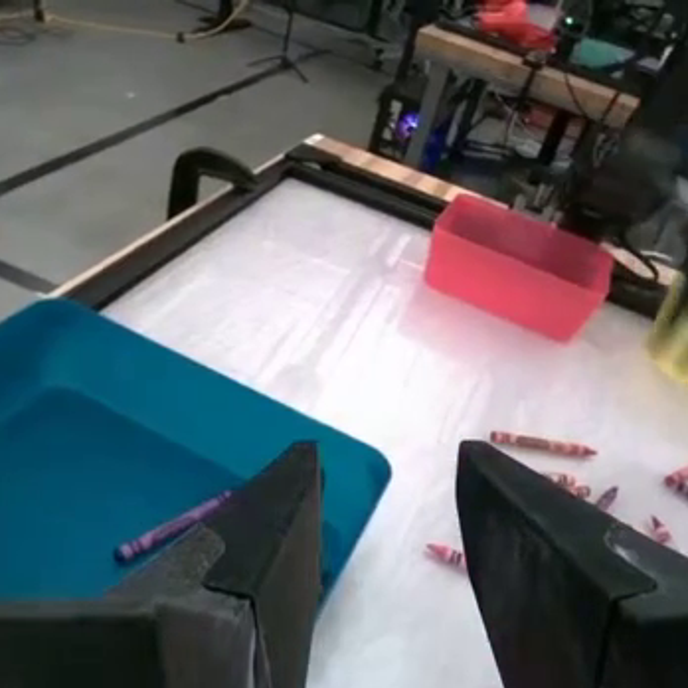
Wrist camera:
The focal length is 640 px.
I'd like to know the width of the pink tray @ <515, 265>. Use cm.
19.4 cm
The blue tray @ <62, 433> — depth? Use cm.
41.9 cm
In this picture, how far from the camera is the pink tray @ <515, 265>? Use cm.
69.1 cm
